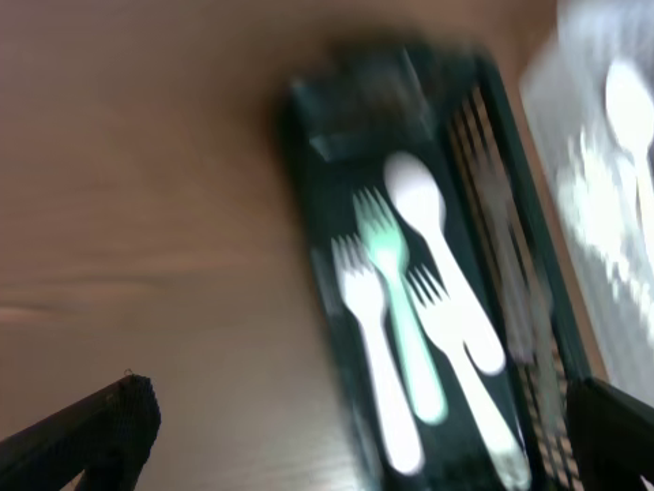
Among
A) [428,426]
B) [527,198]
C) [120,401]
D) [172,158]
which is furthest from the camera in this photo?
[172,158]

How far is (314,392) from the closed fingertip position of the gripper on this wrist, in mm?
216

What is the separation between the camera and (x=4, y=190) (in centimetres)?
31.3

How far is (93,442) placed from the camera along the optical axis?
77mm

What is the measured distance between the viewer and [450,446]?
0.954 ft

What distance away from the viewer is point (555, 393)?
24.2cm

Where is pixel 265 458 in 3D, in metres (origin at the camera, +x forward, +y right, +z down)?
(0.295, -0.041, 0.142)

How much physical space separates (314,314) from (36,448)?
0.799ft

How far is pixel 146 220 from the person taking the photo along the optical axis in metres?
0.312

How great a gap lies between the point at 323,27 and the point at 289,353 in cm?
23.8

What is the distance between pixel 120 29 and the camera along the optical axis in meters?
0.327

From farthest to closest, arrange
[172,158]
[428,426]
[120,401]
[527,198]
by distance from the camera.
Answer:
[172,158], [428,426], [527,198], [120,401]

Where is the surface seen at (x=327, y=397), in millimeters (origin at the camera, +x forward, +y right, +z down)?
(300, 1, 103)

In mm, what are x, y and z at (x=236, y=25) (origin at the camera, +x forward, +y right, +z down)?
(329, -66, -162)

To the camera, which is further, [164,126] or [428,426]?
[164,126]

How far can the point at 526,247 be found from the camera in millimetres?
238

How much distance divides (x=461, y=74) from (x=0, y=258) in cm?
32.0

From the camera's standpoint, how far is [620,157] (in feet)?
1.034

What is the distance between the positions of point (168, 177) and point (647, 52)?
0.376 metres

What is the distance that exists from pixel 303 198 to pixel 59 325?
18.3 cm

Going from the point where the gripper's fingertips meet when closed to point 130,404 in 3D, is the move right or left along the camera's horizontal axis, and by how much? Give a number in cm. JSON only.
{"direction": "left", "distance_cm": 4.4}

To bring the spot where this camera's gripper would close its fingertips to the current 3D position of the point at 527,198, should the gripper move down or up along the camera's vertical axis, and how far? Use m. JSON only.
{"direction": "up", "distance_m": 0.059}

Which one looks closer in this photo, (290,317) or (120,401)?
(120,401)

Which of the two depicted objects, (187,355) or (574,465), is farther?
(187,355)

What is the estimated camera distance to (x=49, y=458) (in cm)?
6.7

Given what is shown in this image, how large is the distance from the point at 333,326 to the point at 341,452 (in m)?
0.084

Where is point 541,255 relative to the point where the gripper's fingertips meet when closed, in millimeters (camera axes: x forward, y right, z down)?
(132, 109, -28)
